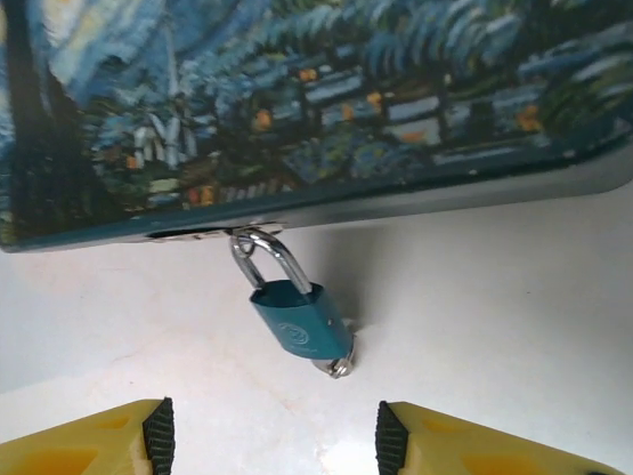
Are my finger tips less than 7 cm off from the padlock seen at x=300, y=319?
yes
